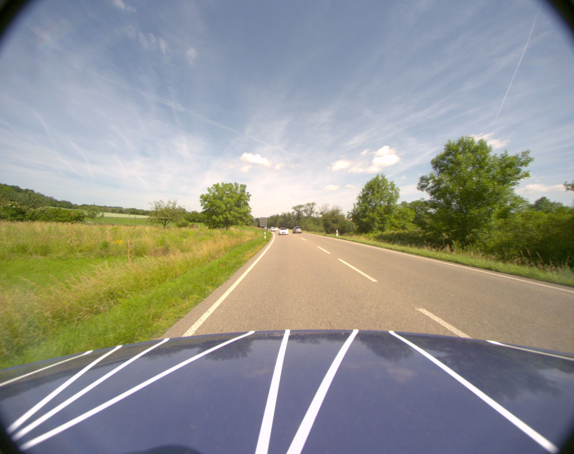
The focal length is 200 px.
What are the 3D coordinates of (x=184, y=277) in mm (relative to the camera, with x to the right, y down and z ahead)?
(-3920, 1809, 7596)

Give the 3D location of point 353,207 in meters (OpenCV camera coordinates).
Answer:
(11.59, -3.86, 35.84)

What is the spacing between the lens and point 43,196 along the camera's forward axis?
37236 millimetres

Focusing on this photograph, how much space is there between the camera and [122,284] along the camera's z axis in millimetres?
5167

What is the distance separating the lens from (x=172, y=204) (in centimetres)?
3463

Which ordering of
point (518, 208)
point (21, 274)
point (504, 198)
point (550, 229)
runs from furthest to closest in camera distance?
1. point (518, 208)
2. point (504, 198)
3. point (550, 229)
4. point (21, 274)

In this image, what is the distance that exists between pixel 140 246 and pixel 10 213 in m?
38.1

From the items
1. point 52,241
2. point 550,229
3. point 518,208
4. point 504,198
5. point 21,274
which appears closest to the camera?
point 21,274

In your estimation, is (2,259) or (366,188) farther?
(366,188)

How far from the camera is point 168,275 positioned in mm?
6828

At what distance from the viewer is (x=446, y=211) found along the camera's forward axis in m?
20.3

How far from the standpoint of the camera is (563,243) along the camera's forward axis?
8632mm

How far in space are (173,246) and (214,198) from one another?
23425mm

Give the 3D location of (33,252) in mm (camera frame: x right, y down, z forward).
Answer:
(-13964, 1267, 11039)

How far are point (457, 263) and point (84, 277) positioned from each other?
50.1 ft

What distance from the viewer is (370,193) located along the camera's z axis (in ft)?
116

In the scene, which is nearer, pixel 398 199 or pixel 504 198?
pixel 504 198

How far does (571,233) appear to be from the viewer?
915cm

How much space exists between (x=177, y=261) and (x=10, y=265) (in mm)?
8949

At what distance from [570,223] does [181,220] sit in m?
41.5

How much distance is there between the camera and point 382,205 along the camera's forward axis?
33.1 m

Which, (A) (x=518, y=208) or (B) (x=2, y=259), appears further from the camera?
(A) (x=518, y=208)

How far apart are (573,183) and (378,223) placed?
27376 mm
